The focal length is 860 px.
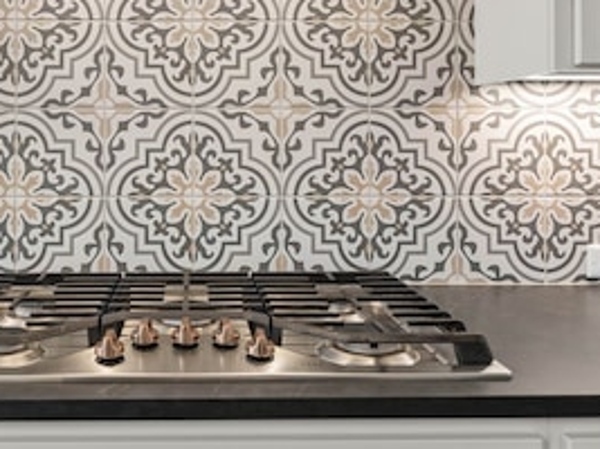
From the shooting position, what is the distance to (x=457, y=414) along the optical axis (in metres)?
1.07

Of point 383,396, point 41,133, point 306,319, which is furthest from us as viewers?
point 41,133

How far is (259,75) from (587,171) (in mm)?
704

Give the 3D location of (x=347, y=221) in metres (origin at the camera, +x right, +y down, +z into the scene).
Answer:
(0.09, -0.01, 1.80)

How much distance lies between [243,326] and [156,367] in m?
0.24

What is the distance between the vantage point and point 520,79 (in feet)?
5.22

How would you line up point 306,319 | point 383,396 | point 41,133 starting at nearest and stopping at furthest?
point 383,396, point 306,319, point 41,133

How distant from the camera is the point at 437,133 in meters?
1.80

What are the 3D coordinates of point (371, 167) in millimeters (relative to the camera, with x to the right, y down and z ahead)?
(144, -120, 1792)

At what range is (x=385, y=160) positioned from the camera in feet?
5.89

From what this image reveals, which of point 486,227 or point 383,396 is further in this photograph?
point 486,227

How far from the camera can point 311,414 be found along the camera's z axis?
1050mm

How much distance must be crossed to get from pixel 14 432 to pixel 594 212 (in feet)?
4.24

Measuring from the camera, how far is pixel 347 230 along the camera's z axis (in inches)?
70.9

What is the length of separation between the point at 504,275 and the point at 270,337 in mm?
773

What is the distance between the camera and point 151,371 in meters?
1.11

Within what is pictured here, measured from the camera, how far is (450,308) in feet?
5.28

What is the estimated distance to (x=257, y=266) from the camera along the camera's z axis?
178 centimetres

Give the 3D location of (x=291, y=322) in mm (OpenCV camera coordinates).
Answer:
(-15, 135, 1222)

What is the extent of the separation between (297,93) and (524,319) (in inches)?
24.4

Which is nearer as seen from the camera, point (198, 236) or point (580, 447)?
point (580, 447)

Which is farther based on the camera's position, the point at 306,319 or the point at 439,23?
the point at 439,23

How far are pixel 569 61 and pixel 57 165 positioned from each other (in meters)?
0.98
